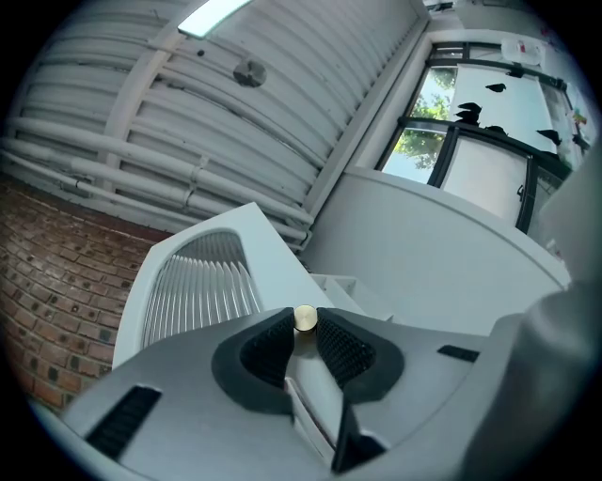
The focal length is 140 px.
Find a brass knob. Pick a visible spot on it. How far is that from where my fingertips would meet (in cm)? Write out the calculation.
Where the fingertips would meet: at (313, 303), depth ≈ 11.0 cm
Brass knob: at (306, 318), depth ≈ 8.7 cm
Ahead = object depth − fingertip depth = 8.7 − 11.0 = -2.3 cm
Right of the fingertips ≈ -0.6 cm
Down from the fingertips ≈ 0.1 cm
Straight-line distance = √(ahead² + right² + down²) = √((-2.3)² + (-0.6)² + 0.1²) = 2.4 cm
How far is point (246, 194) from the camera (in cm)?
86.1
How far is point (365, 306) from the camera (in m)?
0.752
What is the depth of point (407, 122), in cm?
116.5
